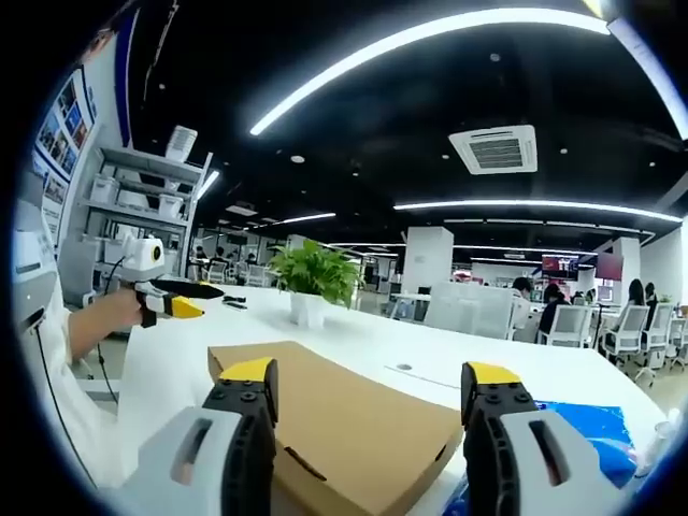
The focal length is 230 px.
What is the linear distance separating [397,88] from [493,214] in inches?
140.32

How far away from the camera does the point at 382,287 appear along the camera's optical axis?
5342 millimetres

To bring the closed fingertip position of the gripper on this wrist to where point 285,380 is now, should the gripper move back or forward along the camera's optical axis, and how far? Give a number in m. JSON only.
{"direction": "forward", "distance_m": 0.088}

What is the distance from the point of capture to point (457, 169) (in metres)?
2.730

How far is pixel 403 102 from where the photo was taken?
1812 millimetres

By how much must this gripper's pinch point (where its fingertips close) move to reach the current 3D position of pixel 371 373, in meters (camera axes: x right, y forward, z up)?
(0.009, 0.347, -0.200)

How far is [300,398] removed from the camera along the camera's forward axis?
0.607ft

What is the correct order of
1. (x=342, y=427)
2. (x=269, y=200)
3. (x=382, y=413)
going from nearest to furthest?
(x=342, y=427) → (x=382, y=413) → (x=269, y=200)

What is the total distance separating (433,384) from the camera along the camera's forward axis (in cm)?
43.1

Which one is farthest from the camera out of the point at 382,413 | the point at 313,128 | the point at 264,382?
the point at 313,128

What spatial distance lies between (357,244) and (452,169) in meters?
3.034

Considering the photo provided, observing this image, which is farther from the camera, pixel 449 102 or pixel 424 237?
pixel 424 237

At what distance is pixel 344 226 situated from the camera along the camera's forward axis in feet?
17.537

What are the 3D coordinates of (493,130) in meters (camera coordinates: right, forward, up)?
(1.284, 1.666, 1.285)

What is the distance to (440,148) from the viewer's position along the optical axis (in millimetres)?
2416

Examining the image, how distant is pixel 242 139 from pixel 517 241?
19.584ft

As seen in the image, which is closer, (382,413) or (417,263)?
(382,413)

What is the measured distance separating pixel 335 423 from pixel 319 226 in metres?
5.427

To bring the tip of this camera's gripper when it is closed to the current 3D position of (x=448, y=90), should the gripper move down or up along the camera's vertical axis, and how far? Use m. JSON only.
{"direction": "up", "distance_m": 1.608}

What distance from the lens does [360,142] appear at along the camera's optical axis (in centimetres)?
261.3

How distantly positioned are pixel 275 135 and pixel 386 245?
11.650 feet

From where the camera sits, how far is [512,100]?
1.321 metres

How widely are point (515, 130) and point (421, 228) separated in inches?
156.34

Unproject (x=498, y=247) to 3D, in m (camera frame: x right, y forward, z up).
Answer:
(3.271, 4.770, 0.342)

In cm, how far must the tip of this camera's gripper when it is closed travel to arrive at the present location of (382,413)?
9.7

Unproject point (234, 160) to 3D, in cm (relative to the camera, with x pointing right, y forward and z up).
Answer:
(-219.5, 316.2, 174.1)

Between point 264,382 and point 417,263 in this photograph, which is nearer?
point 264,382
